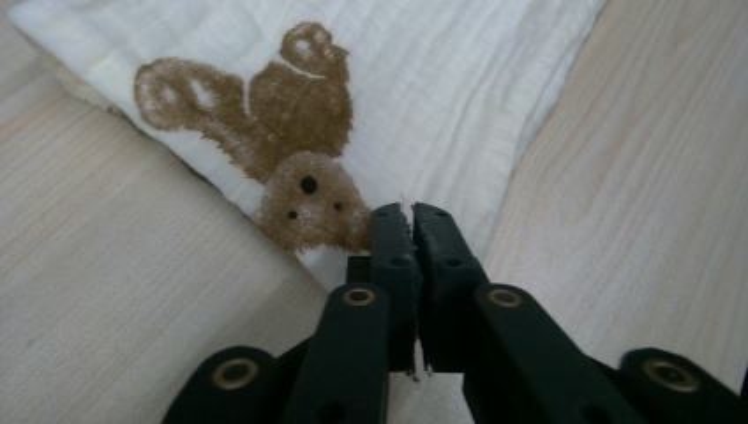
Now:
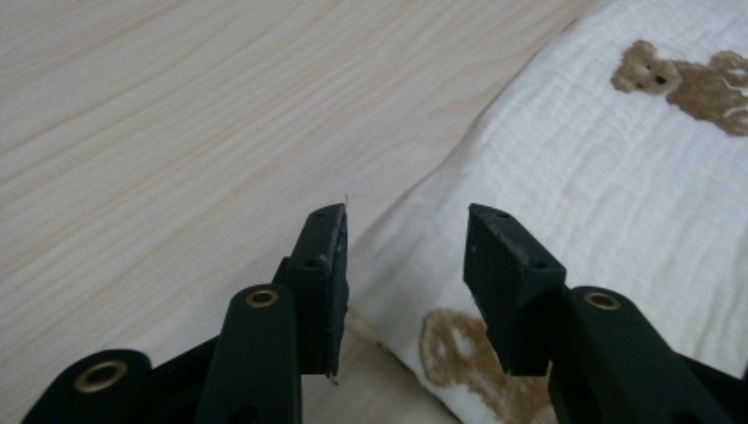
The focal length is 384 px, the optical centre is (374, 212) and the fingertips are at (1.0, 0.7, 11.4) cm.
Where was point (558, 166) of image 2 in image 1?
out of view
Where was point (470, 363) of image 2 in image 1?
[210, 113]
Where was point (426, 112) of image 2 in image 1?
out of view
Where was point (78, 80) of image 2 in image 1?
out of view
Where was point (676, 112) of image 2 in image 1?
out of view
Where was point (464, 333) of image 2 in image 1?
[207, 85]
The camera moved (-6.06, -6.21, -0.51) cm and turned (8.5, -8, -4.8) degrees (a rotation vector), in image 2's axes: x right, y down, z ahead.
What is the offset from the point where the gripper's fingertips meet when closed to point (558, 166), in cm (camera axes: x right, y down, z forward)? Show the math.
Same point in image 1: out of view, so can't triangulate
Estimated depth ≈ 17.3 cm
Right of the camera = (x − centre x) × depth ÷ focal length = (558 − 374) × 17.3 ÷ 384 = 8.3 cm
Down from the camera = (y − centre y) × depth ÷ focal length = (166 − 212) × 17.3 ÷ 384 = -2.1 cm
Offset = (right, down, depth) − fingertips = (8.3, -2.1, 17.3) − (1.0, 0.7, 11.4) = (7.3, -2.8, 5.9) cm
Between the fingers? no
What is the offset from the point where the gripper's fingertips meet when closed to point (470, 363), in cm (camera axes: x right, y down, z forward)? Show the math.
Same point in image 1: (210, 113)
Lens distortion: small
Corrected for the turn = (210, 113) rotated by (-8.5, 8, 4.8) degrees = (280, 165)
Disparity in y = 165 − 363 = -198 px
Pixels from centre = 165 − 212 = -47 px
Depth = (focal length × move down − pixels from centre × move ahead) ÷ disparity = (384 × (-6.21) − (-47) × (-0.51)) ÷ (-198) = (-2384.64 − 23.97) ÷ (-198) = -2408.61 ÷ (-198) = 12.2 cm
Right of the camera = (x − centre x) × depth ÷ focal length = (470 − 374) × 12.2 ÷ 384 = 3.0 cm
Down from the camera = (y − centre y) × depth ÷ focal length = (363 − 212) × 12.2 ÷ 384 = 4.8 cm
Offset = (right, down, depth) − fingertips = (3.0, 4.8, 12.2) − (1.0, 0.7, 11.4) = (2.0, 4.1, 0.8) cm
Between the fingers? no
